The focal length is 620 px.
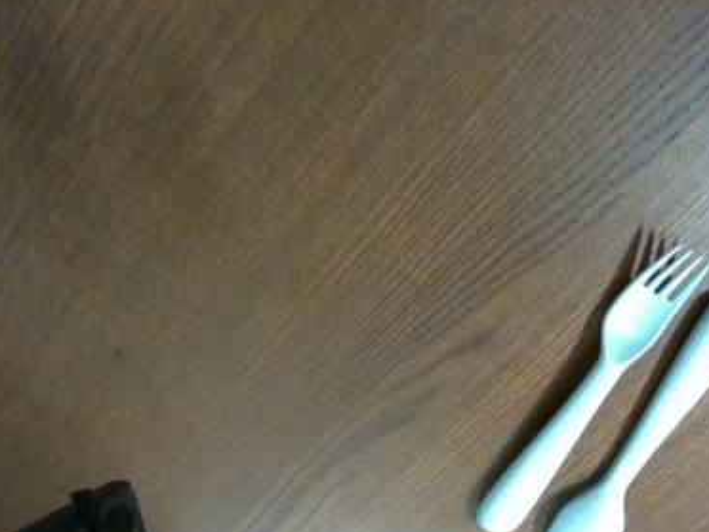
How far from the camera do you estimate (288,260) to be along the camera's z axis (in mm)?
260

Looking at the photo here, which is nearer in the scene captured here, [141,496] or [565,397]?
[565,397]

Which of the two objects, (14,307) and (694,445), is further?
(14,307)

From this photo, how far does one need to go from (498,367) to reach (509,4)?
14.4 centimetres

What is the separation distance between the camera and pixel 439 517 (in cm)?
29.1

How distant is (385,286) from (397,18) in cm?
10.3

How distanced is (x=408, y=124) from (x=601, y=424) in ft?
0.512

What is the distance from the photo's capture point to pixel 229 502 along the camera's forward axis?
303 millimetres

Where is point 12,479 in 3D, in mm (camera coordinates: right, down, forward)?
(-161, 102, 314)

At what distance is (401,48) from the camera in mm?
228

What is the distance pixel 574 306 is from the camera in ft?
0.815

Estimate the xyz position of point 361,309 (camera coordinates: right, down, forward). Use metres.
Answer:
(0.004, 0.019, 0.262)

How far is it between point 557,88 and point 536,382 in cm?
12.3

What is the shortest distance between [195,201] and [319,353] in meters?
0.080

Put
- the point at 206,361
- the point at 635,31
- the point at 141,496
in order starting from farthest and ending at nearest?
the point at 141,496 > the point at 206,361 > the point at 635,31

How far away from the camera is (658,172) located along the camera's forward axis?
0.227m

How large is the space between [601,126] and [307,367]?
157mm

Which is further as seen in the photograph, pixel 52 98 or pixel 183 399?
pixel 183 399

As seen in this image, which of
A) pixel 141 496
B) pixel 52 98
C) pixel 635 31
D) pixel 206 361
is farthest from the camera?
pixel 141 496

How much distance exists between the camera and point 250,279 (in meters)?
0.265

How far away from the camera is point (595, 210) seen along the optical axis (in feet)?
0.772

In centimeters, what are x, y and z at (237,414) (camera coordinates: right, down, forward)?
(-5.2, 6.7, 28.6)

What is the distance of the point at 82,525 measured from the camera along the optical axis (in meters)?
0.085
